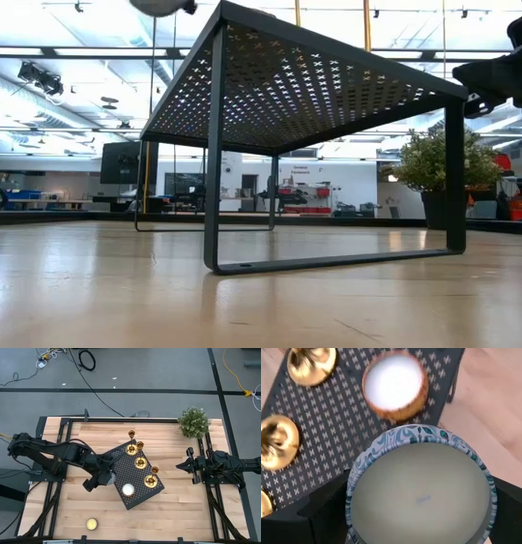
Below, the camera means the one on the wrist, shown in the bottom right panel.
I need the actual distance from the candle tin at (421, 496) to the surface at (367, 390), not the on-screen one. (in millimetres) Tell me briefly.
Approximately 131 millimeters.
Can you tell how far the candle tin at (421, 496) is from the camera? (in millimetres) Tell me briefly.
I'd estimate 82 millimeters.
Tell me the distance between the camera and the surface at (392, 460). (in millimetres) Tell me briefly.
Roughly 76 millimeters.
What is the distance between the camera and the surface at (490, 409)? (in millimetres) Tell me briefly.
Maybe 318 millimeters.
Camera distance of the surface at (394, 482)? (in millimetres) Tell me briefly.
80 millimeters or so.
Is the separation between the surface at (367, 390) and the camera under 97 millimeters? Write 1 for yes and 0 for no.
0
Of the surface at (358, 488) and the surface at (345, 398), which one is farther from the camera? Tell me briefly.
It's the surface at (345, 398).
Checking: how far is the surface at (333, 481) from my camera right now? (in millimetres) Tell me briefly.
Roughly 89 millimeters from the viewpoint.
